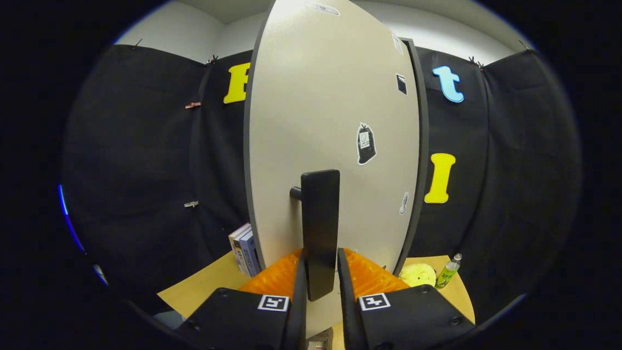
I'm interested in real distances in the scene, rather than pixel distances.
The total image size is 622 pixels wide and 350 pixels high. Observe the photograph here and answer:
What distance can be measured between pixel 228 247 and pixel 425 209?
4.169 ft

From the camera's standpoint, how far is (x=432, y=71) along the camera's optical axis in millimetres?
633

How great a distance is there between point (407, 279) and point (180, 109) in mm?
1474

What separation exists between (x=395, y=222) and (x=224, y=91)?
1.126 meters

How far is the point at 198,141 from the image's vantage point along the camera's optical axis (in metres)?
0.932

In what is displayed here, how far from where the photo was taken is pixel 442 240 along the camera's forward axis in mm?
812

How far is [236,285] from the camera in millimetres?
556

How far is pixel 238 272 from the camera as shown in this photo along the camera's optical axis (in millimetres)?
654

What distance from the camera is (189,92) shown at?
829mm

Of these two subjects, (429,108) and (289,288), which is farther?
(429,108)

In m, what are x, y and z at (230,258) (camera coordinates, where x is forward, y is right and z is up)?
(0.757, -0.416, -0.478)

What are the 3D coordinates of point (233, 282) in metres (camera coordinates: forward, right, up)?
(0.573, -0.336, -0.511)

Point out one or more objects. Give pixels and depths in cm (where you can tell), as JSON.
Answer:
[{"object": "pale door", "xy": [326, 112]}, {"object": "desk", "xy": [199, 287]}, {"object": "small green bottle", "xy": [448, 271], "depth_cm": 41.3}, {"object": "dark upright bar handle", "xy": [320, 227]}]

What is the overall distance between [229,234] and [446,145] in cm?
143.6

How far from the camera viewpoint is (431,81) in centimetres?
65.5

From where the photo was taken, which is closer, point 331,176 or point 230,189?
point 331,176

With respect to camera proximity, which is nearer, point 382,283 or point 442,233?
point 382,283

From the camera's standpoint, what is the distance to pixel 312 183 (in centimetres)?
10.8
